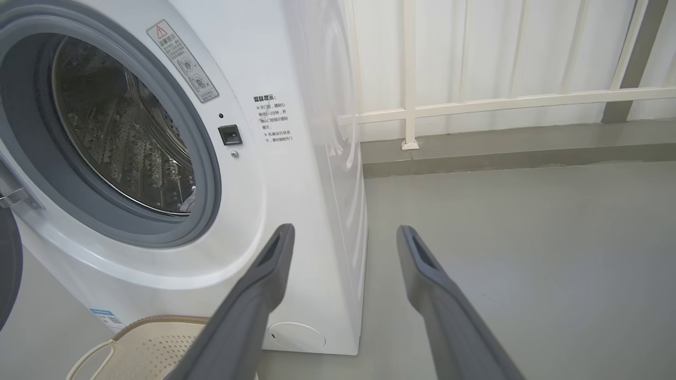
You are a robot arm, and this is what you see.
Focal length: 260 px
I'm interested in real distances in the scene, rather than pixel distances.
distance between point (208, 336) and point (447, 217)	83.4 centimeters
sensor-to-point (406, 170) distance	103.1 centimeters
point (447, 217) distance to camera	80.4 centimeters
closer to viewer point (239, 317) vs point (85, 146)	point (239, 317)
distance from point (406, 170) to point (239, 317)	101.8 centimeters
